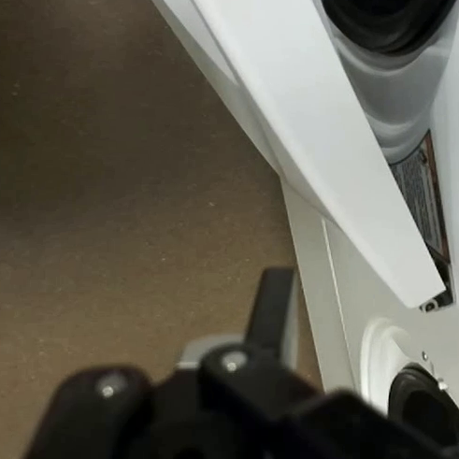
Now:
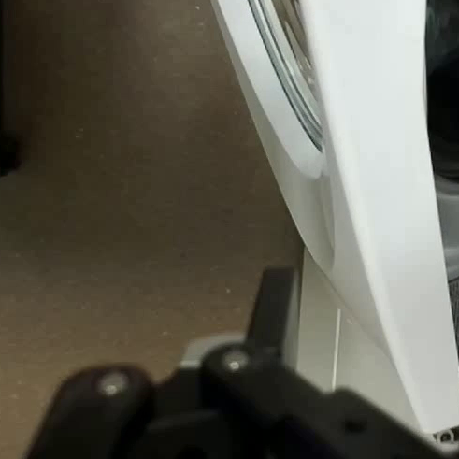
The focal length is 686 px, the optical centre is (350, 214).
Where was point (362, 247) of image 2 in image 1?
[298, 162]
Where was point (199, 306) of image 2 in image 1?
[188, 226]
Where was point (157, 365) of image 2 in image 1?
[165, 290]
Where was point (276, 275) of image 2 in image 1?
on the gripper
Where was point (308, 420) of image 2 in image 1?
on the gripper
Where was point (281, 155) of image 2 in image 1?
[214, 70]
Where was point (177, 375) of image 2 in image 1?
on the gripper
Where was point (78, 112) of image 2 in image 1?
[7, 68]
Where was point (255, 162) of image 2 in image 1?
[200, 71]
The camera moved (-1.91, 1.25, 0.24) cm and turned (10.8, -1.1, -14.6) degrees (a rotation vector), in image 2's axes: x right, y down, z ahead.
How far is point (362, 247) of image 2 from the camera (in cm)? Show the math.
In image 1: (298, 162)
Lens distortion: small
Corrected for the turn = (298, 162) rotated by (-10.8, 1.1, 14.6) degrees = (309, 281)
Shift in x = 309 - 362 = -53 px
Pixels from centre = 309 - 350 = -41 px
Depth = (focal length · move right - pixels from centre · move ahead) / shift = (686 · (-1.91) - (-41) · 0.24) / (-53) = (-1310.26 - (-9.84)) / (-53) = -1300.42 / (-53) = 24.5 cm
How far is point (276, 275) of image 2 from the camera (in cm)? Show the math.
In image 1: it moves with the camera, so can't triangulate
Depth ≈ 14.8 cm
